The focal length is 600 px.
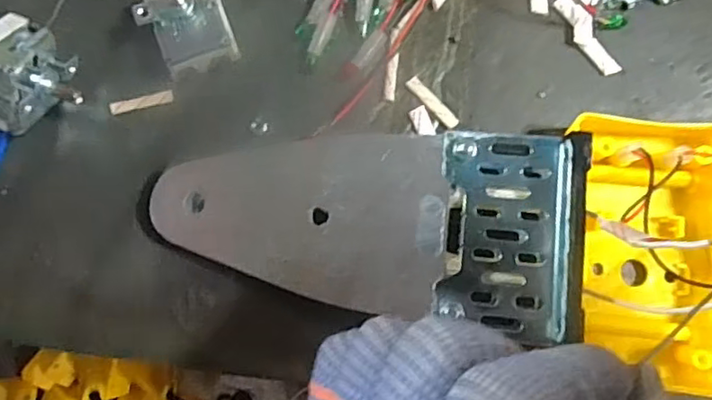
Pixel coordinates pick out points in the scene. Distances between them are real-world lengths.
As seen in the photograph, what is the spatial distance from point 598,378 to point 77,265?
0.203 metres

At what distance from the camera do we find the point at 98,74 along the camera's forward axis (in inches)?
10.28

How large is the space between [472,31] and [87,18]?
172 millimetres

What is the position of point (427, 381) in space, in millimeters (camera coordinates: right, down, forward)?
(16, 42, 141)

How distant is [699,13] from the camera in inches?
10.33

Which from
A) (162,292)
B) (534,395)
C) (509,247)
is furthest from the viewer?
(162,292)

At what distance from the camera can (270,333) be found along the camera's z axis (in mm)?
248

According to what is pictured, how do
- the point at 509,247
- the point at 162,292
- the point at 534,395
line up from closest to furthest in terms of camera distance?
the point at 534,395 < the point at 509,247 < the point at 162,292

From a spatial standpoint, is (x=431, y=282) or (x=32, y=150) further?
(x=32, y=150)

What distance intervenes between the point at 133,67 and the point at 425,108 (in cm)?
13.1

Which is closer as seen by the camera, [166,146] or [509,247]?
[509,247]

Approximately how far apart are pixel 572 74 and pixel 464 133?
0.211 ft

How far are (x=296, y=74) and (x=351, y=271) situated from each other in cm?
9.1

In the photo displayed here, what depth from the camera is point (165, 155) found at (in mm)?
257

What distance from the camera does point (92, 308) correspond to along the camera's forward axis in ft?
0.809

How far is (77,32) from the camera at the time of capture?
10.27 inches

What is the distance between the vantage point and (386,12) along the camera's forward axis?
0.257 m

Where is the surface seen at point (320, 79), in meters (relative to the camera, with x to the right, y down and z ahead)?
(-0.015, -0.053, 0.260)

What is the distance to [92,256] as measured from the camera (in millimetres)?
250

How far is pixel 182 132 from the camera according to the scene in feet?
0.850

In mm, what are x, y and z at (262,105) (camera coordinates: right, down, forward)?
(-41, -42, 260)

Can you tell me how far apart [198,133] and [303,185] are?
0.058 metres
